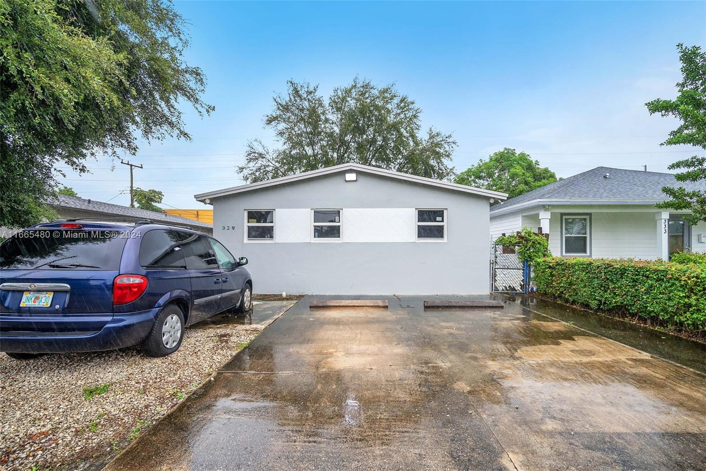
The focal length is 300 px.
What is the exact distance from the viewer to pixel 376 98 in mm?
19844

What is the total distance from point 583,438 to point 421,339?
256 cm

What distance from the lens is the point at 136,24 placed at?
6.87m

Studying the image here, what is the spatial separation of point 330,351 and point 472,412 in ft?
6.87

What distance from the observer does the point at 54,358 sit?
358 cm

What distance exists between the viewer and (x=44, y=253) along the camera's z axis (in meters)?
3.15

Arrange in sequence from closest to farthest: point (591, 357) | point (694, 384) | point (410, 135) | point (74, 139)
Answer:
point (694, 384) < point (591, 357) < point (74, 139) < point (410, 135)

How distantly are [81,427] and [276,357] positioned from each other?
76.3 inches

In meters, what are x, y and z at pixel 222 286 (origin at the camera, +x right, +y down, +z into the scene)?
(-2.20, 0.87, 5.06)

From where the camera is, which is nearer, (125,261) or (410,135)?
(125,261)

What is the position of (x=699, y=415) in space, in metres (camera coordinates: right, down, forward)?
(2.93, 1.52, 2.54)

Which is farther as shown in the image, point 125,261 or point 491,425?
point 125,261

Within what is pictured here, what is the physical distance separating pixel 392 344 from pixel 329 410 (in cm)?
202

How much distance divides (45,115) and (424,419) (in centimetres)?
664

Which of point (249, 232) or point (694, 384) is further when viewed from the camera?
point (249, 232)

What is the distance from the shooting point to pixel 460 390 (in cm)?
299

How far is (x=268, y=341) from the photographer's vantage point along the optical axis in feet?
15.0

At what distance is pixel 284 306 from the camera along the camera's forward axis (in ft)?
23.7

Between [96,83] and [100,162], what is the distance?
5678mm

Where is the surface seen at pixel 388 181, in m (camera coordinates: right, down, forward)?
(1.05, -1.59, 8.90)

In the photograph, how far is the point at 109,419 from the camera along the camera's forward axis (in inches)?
95.3

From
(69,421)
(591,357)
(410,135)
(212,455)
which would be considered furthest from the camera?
(410,135)

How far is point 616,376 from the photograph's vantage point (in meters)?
3.35
